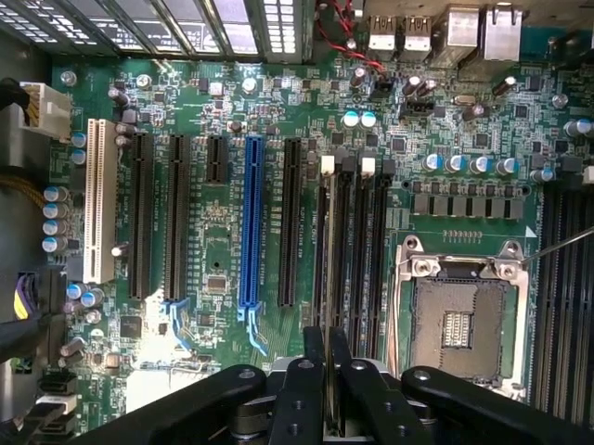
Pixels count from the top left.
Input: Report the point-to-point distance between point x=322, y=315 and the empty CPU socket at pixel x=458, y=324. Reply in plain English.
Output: Roughly 7.6cm.
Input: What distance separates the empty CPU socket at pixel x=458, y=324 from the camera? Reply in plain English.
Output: Around 20.1cm.
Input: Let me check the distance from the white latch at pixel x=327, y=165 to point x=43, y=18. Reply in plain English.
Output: About 14.6cm.
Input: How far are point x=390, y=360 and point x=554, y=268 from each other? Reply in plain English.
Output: Close to 10.3cm.
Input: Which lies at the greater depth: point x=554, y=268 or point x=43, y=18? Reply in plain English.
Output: My answer is point x=554, y=268.
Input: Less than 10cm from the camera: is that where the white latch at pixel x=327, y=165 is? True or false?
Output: False
